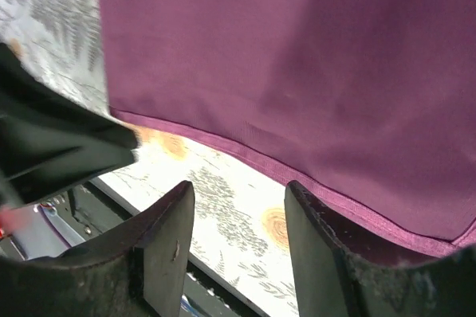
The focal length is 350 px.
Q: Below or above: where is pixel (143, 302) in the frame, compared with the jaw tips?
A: Pixel (143, 302) appears below the jaw tips in the frame.
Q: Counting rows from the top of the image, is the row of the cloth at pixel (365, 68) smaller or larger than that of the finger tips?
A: The row number is smaller for the cloth at pixel (365, 68).
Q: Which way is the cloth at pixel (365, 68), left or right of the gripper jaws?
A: Right!
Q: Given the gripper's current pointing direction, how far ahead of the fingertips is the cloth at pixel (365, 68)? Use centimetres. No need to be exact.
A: Something like 4 centimetres.
